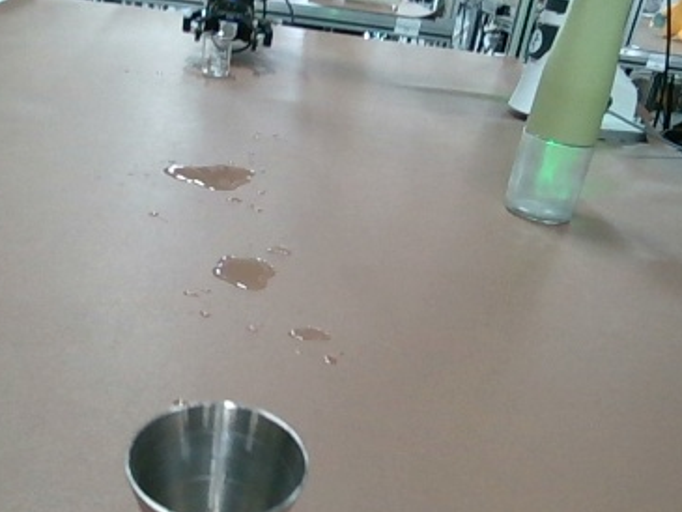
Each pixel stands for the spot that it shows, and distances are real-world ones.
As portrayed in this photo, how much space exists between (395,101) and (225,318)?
77.0cm

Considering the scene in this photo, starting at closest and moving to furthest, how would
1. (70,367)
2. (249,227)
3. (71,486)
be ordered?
(71,486) → (70,367) → (249,227)

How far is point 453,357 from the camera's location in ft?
1.580

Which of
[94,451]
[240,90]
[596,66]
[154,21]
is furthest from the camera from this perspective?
[154,21]

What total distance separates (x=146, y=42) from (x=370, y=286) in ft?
3.126

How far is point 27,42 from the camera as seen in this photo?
46.17 inches

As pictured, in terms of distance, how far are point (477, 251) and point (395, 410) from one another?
273mm

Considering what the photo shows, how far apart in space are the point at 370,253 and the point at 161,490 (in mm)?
438

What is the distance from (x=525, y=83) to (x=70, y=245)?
0.894 meters

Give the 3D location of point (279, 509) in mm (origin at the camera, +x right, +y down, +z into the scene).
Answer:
(-15, 62, 175)

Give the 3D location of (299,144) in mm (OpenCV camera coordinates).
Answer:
(-50, -133, 876)

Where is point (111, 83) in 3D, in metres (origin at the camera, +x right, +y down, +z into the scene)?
(-0.323, -0.242, 1.013)

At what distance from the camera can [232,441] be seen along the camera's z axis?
0.205m

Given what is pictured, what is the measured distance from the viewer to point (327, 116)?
1.021 m

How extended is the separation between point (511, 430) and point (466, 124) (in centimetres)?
76.3

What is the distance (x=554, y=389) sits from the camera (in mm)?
467

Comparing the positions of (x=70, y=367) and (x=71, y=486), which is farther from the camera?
(x=70, y=367)

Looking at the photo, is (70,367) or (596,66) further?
(596,66)

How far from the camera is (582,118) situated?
71.8cm

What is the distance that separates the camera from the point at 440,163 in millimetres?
900

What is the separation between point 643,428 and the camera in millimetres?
441

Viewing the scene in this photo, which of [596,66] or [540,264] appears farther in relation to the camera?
[596,66]

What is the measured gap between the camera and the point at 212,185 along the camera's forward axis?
2.319 ft
